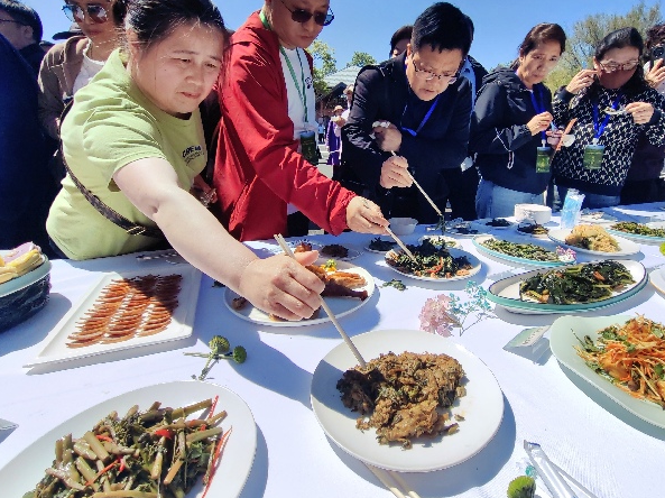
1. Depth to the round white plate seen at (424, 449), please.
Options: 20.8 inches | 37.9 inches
20.8 inches
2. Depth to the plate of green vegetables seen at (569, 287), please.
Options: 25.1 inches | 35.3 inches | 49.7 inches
35.3 inches
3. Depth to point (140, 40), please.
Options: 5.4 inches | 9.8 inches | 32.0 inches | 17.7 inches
32.0 inches
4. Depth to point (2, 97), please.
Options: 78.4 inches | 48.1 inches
48.1 inches
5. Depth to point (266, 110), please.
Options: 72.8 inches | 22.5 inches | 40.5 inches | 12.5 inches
40.5 inches
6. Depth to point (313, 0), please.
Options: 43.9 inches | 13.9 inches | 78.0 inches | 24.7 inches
43.9 inches
